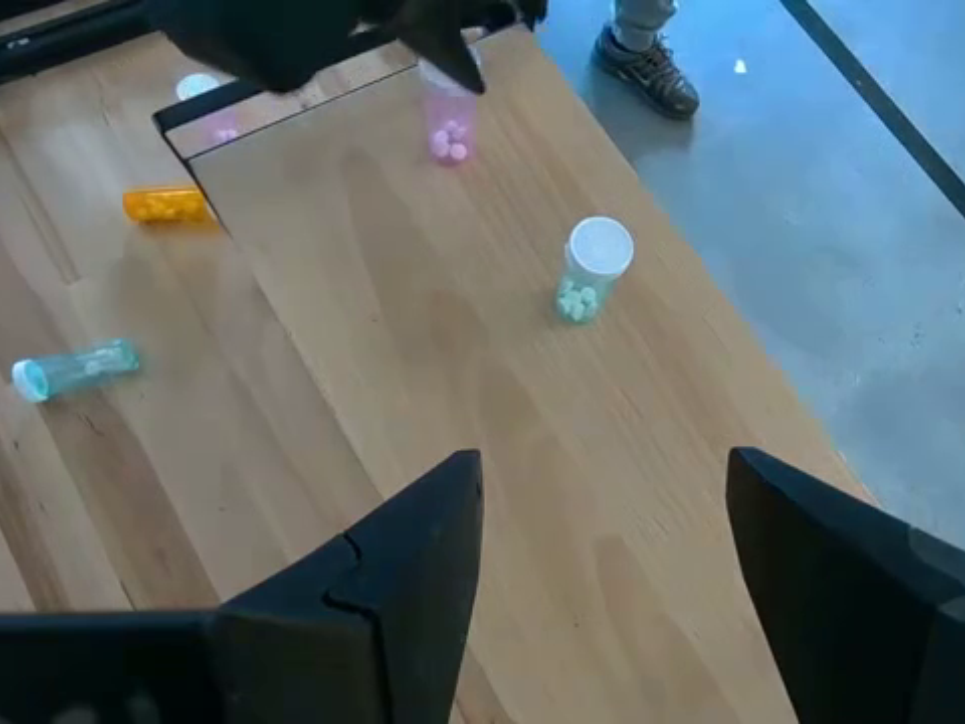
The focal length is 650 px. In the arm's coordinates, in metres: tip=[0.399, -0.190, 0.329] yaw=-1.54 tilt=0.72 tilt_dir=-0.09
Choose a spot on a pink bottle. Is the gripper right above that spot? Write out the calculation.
Pink bottle: at (449, 101)
Spot straight below the gripper: (531, 552)
Error right in the picture: about -0.048 m
Error up in the picture: about 0.227 m
Picture right, in the arm's axes = (cos(yaw), sin(yaw)) = (cos(-1.54), sin(-1.54)) = (0.031, -1.000)
Picture up, in the arm's axes = (-sin(yaw), cos(yaw)) = (1.000, 0.031)
Move = error right * picture right + error up * picture up = -0.048 * (0.031, -1.000) + 0.227 * (1.000, 0.031) = (0.226, 0.055) m
Target = tip + move = (0.399, -0.190) + (0.226, 0.055) = (0.625, -0.135) m
Length of the move = sqrt(0.226^2 + 0.055^2) = 0.233 m
Lined up (within 0.02 m)? 0.233 >= 0.02, so no
